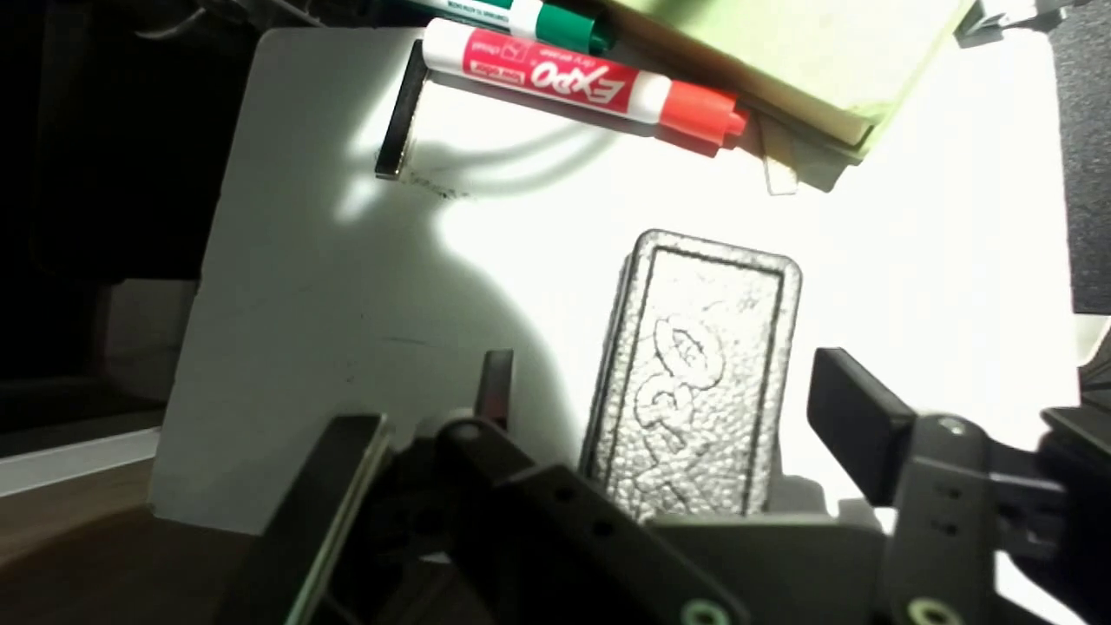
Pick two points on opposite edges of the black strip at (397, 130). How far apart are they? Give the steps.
True size: about 5.3 cm
Edge pixels: (385, 179), (422, 42)
Size in pixels = sqrt((422 - 385)^2 + (179 - 42)^2) = 142 px
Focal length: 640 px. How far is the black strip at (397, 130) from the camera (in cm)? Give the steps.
Distance = focal length * true size / size in pixels = 640 * 5.3 / 142 = 23.9 cm
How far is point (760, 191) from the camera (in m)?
0.215
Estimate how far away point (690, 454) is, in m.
0.198
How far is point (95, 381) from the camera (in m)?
1.158
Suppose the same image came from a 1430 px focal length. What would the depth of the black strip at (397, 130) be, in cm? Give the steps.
Distance = focal length * true size / size in pixels = 1430 * 5.3 / 142 = 53.4 cm
